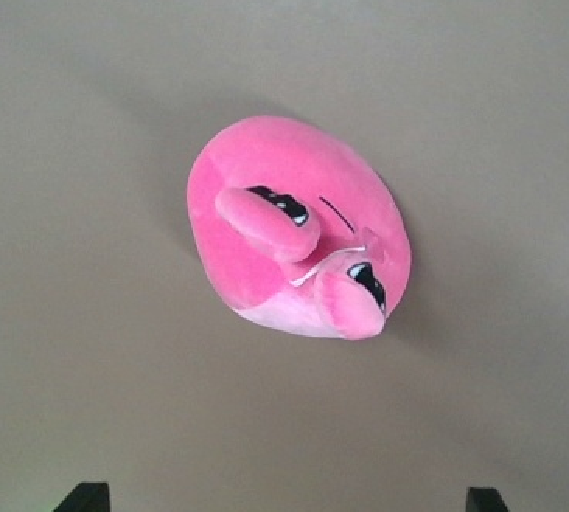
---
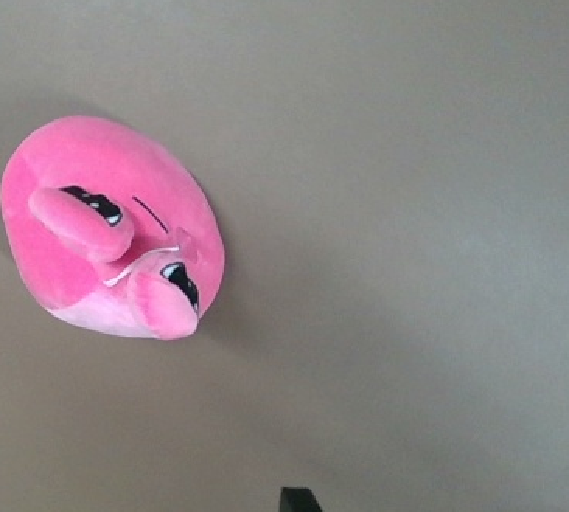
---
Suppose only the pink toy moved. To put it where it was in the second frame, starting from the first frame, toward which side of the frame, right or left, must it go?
left
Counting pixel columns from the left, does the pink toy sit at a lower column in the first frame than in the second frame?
no
